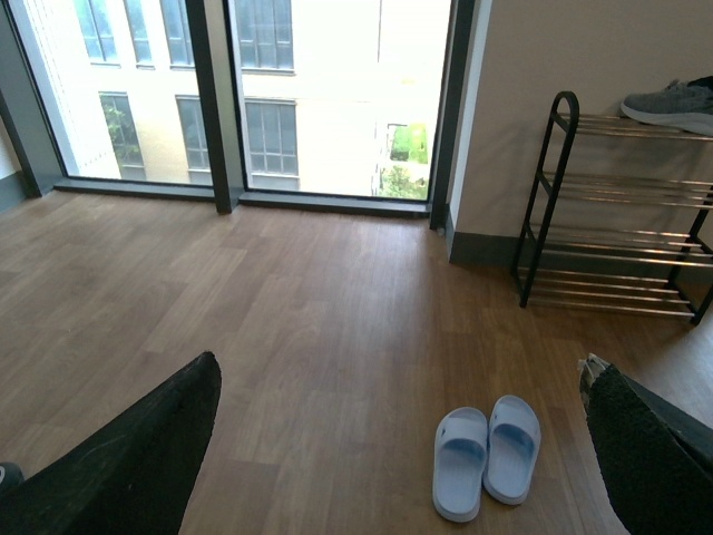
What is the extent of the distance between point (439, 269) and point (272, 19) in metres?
1.059

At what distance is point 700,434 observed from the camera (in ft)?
0.239

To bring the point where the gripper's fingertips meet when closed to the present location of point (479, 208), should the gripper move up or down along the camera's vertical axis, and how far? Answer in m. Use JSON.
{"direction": "up", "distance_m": 0.204}

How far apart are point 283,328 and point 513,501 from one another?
1.954 ft

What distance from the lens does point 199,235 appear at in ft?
4.781

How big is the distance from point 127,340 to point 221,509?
503 millimetres

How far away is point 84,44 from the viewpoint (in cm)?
166.8

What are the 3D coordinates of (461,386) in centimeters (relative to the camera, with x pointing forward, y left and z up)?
(90.4, -21.6, -22.9)

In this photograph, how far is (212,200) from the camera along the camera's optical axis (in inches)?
67.71

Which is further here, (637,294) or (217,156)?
(217,156)

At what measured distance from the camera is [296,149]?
1773 mm

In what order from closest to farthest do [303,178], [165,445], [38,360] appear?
[165,445] < [38,360] < [303,178]

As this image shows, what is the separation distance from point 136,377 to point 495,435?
0.718m

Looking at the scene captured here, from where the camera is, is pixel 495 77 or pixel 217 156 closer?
pixel 495 77

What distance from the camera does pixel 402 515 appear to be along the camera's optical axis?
683 mm

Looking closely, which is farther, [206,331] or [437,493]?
[206,331]

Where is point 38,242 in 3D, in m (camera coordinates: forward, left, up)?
(1.409, 1.014, 0.100)

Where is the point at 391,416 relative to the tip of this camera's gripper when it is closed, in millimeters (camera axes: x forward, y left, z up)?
(740, -59, -248)

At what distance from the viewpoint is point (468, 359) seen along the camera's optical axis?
97.0cm

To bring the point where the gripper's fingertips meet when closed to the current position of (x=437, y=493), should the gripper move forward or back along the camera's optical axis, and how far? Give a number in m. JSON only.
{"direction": "forward", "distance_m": 0.595}

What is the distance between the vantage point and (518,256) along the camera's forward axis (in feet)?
4.174

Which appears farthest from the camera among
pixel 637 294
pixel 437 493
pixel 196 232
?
pixel 196 232

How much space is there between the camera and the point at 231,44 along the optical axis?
1.560m

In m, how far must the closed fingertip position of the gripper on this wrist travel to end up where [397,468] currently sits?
0.720

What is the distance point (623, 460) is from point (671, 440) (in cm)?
1.4

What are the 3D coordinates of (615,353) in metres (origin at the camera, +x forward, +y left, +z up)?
(0.990, -0.583, -0.180)

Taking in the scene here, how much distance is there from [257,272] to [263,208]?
1.502ft
